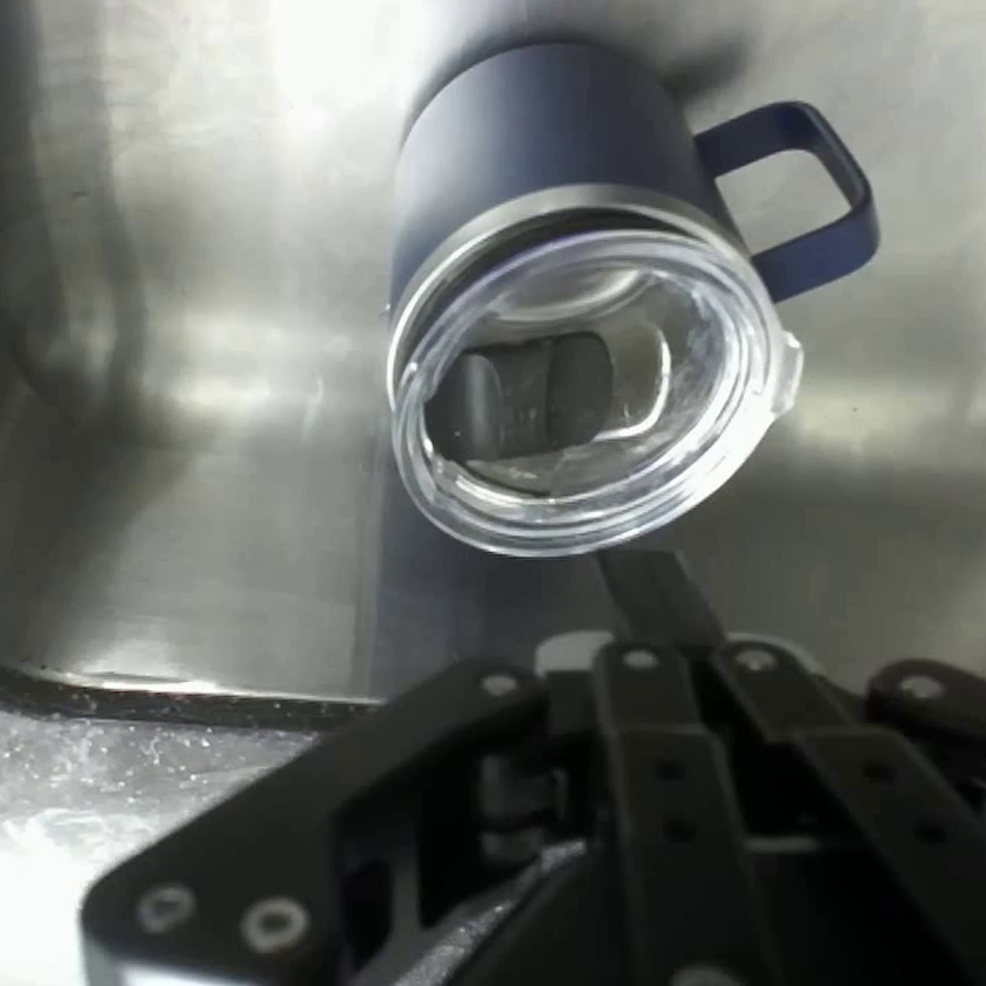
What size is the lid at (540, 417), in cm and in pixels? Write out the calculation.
Real size: about 9.0 cm
Opposite edges: (412, 494), (761, 285)
Apparent size = sqrt((761 - 412)^2 + (494 - 285)^2) = 407 px
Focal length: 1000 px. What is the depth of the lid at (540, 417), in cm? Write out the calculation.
Depth = focal length * real size / apparent size = 1000 * 9.0 / 407 = 22.1 cm
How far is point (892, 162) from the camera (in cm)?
30.2
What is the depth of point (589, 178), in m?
0.214
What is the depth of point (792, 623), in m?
0.330
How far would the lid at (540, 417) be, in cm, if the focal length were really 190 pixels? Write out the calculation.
Depth = focal length * real size / apparent size = 190 * 9.0 / 407 = 4.2 cm
